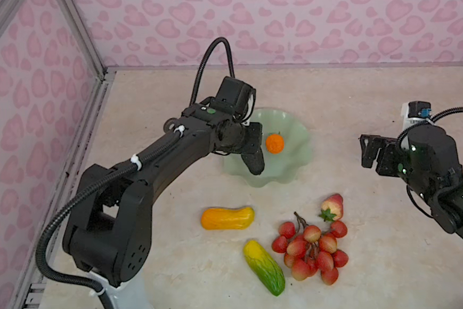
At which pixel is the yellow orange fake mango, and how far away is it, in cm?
(240, 218), 88.8 cm
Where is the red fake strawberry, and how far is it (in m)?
(332, 207), 0.888 m
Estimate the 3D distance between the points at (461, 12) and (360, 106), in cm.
38.7
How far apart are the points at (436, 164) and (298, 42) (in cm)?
68.4
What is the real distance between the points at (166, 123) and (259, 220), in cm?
38.4
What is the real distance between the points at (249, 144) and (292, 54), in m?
0.488
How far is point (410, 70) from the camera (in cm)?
123.4
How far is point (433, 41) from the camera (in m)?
1.215
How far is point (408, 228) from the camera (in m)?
0.911
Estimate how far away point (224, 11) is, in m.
1.120
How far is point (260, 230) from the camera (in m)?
0.909
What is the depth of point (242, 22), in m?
1.149
